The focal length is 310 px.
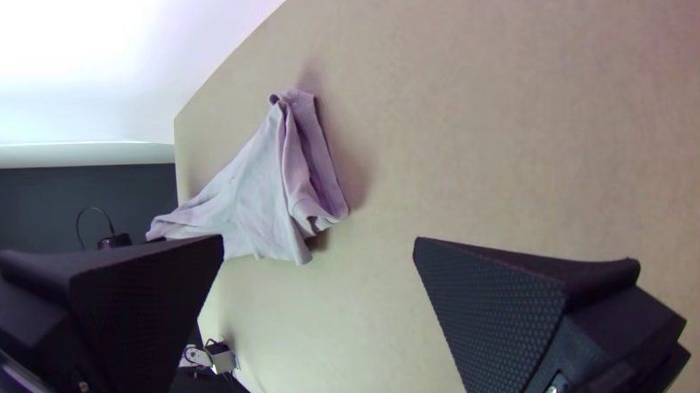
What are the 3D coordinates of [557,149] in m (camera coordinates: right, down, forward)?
(0.146, -0.028, 0.174)

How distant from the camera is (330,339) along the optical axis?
366mm

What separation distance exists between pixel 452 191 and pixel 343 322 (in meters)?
0.21

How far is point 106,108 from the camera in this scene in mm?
629

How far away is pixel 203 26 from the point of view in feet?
1.37

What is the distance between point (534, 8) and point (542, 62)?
4.4cm

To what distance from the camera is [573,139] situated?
0.540 ft

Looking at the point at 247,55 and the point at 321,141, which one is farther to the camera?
the point at 247,55

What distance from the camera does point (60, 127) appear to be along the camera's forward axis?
65.2cm

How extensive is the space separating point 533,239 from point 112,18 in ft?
1.99

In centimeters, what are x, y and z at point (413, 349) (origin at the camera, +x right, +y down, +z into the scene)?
(6.6, 15.5, 27.6)

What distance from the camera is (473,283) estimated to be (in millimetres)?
74

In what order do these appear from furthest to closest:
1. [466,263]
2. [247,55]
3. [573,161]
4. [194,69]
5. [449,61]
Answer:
1. [194,69]
2. [247,55]
3. [449,61]
4. [573,161]
5. [466,263]

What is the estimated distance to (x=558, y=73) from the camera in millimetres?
164

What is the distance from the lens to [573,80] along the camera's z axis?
0.514ft

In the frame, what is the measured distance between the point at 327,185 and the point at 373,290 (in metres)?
0.13

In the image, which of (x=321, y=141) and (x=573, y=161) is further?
(x=321, y=141)

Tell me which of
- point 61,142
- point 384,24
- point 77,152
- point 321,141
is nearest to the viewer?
point 384,24

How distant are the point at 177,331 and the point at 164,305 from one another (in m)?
0.01

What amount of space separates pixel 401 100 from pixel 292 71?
18.0 cm

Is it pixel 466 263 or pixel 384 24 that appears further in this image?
pixel 384 24

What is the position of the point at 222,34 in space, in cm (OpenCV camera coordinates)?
(-22.6, -29.1, 45.4)

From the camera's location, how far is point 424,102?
0.25 metres
